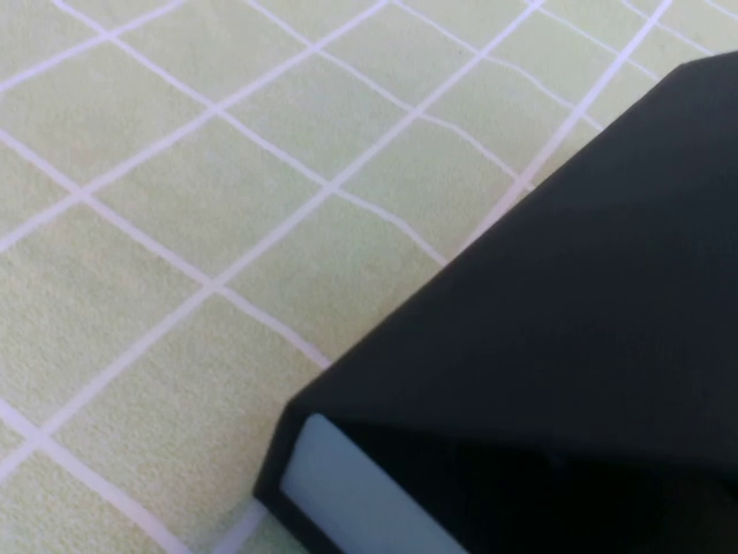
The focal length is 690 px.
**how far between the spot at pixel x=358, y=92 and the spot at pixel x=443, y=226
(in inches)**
Close to 2.2 inches.

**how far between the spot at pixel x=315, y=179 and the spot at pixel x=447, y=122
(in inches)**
Close to 2.1 inches.

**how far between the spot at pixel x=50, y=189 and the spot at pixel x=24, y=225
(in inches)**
Close to 0.5 inches.

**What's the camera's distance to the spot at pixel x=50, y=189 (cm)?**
16.3 centimeters or so.

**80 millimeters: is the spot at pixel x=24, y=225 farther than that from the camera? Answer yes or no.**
Yes.

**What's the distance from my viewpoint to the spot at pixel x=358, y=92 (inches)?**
I'd estimate 8.5 inches.

